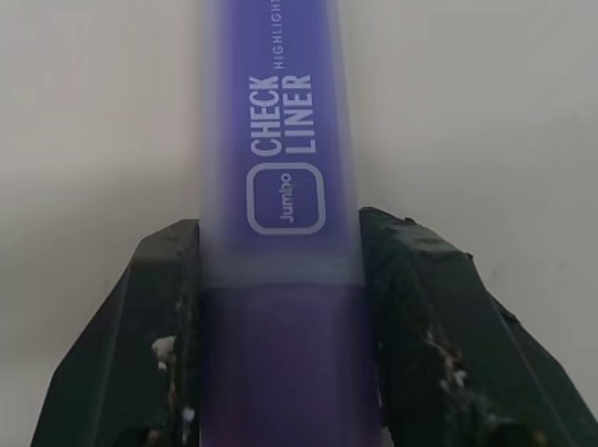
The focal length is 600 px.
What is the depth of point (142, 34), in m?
0.124
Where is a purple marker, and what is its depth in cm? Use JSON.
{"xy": [291, 421], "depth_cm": 7.8}
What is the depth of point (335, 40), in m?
0.102
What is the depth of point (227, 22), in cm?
10.2
